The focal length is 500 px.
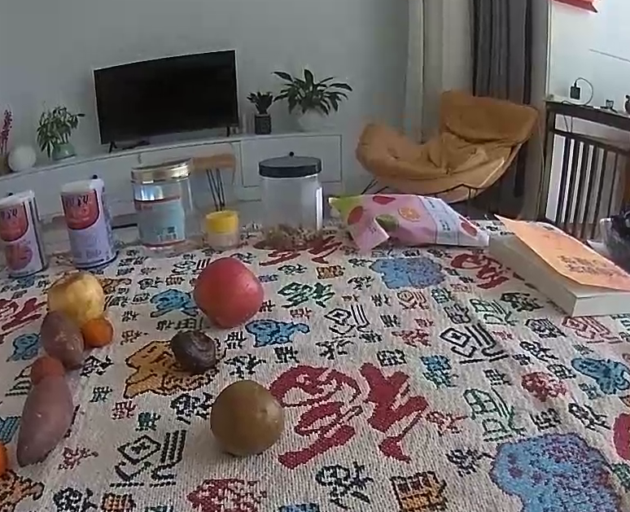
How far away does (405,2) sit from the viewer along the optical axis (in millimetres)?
2926

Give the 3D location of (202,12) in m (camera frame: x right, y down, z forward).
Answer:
(-0.653, -1.509, 2.759)

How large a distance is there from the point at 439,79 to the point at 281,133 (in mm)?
991

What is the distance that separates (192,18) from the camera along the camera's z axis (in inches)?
108.62

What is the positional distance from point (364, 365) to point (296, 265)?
0.242 m

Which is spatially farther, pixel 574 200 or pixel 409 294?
pixel 574 200

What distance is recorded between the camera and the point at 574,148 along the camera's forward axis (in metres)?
2.322

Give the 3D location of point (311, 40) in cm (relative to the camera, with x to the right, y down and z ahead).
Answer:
(-2.2, -135.2, 293.3)

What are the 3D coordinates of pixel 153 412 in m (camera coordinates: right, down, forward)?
(-0.123, 0.114, 0.353)

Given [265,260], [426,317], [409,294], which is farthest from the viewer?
[265,260]

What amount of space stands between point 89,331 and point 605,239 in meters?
0.915

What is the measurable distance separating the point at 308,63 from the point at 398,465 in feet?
9.832

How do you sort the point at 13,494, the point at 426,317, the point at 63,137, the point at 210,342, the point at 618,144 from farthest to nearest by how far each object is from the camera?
the point at 63,137
the point at 618,144
the point at 426,317
the point at 210,342
the point at 13,494

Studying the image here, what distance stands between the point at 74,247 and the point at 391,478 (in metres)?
0.550

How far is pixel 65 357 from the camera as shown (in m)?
0.402

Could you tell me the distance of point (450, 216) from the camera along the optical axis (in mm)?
703

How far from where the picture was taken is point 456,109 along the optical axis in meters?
2.660

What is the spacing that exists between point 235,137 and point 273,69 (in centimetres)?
48.9

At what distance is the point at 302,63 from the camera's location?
2.972m

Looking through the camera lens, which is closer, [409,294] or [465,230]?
[409,294]

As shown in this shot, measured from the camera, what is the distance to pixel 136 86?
9.164ft

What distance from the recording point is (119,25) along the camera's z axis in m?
2.678

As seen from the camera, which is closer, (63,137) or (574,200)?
(574,200)
